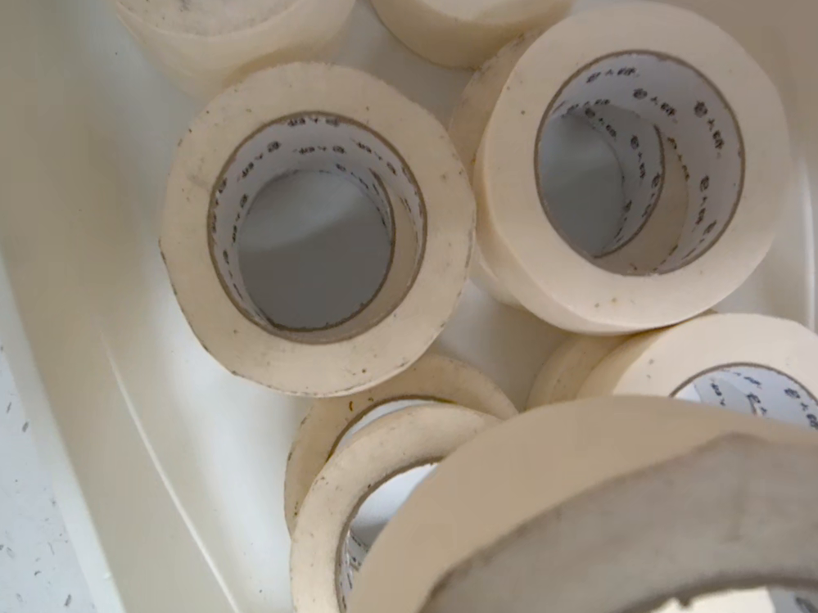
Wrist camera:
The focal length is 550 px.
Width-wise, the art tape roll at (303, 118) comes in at 0.11 metres.
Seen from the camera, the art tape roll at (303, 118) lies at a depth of 0.20 metres.
